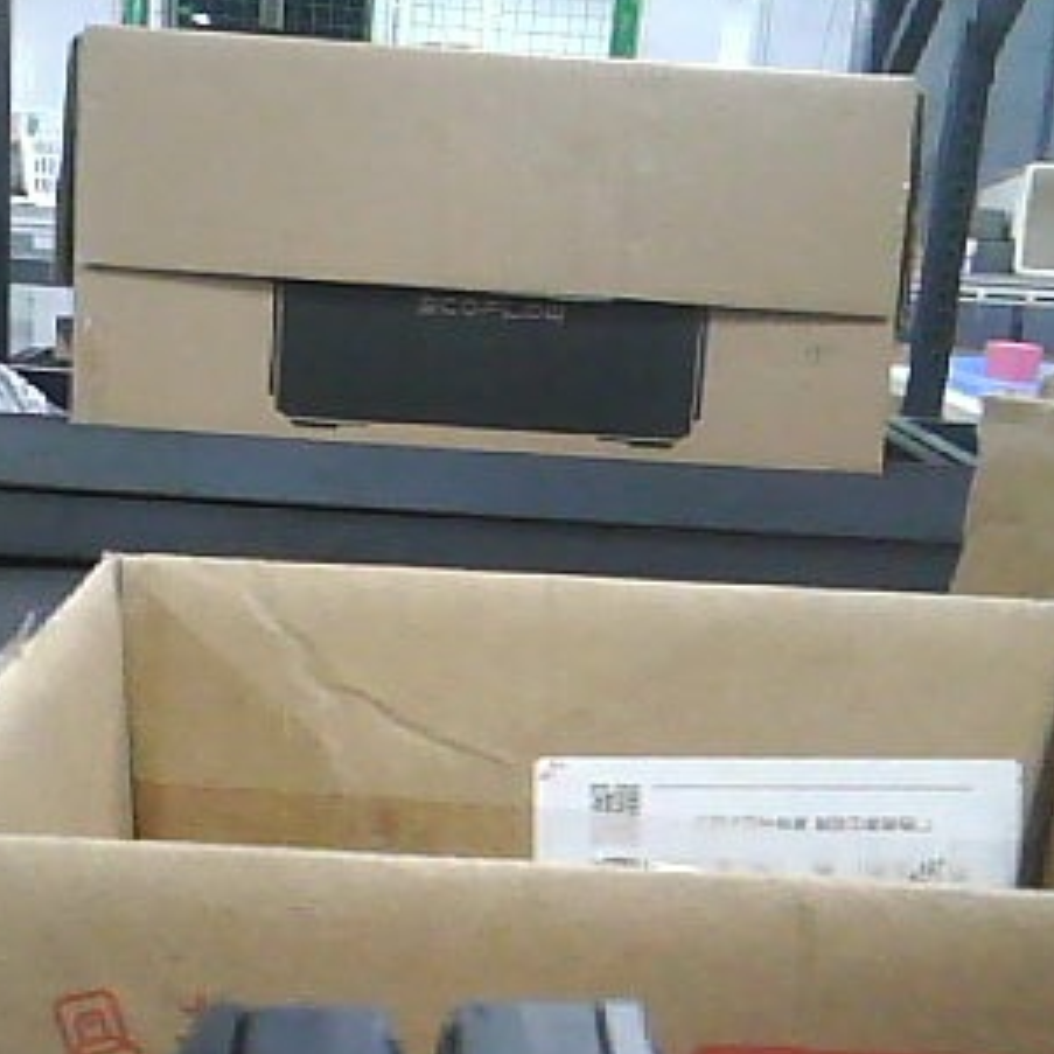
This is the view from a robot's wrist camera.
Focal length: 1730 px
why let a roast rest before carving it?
Resting helps the meat keep its juices when you cut it.
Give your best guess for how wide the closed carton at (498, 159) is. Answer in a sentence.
Edge to edge, the closed carton at (498, 159) spans 0.210 meters.
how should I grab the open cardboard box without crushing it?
Grip a side wall gently
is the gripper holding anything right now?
No, it looks empty
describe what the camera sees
An open cardboard box with a white printed item inside sits in front of a closed cardboard box on a dark surface, with gripper fingers at the bottom edge.
